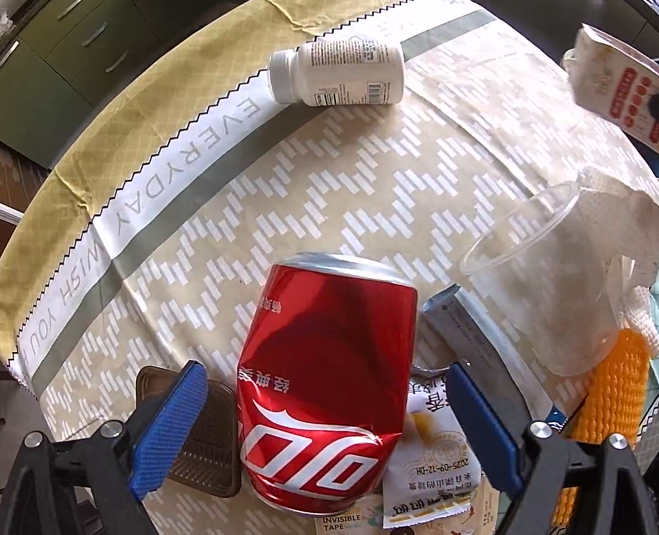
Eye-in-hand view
1. What is the range offset of the spot at <407, 182> behind the spot at <345, 337>, in inches?
2.8 inches
2. What is the range offset of the spot at <59, 270> behind the spot at <276, 362>, in inches?
2.9 inches
3. What is the range offset of the spot at <156, 97> behind the spot at <310, 66>, in inches?
1.7 inches
4. Report the depth value at the spot at <142, 305>. Give it in inches.
7.1 inches
5. Please estimate how far the spot at <156, 97> lies from the spot at <407, 182>. Give it in inches.
8.4 inches
6. what's the real distance the spot at <276, 362> to the spot at <345, 337>
Give it in inches.
1.2 inches
